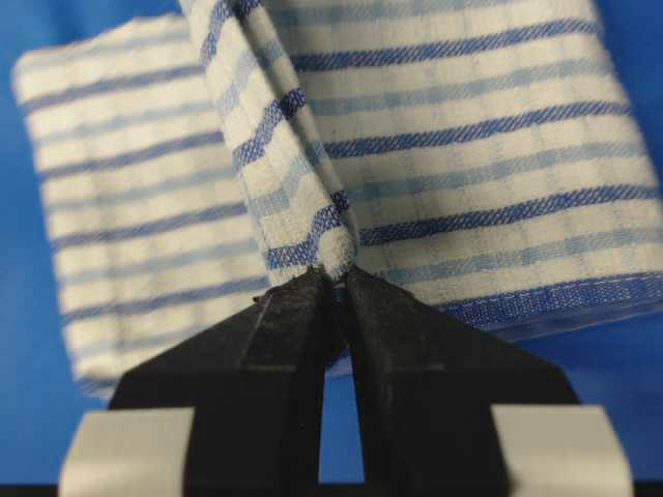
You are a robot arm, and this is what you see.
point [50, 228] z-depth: 9.1 inches.
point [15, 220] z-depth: 9.5 inches.
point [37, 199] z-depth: 9.4 inches.
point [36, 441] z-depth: 8.8 inches.
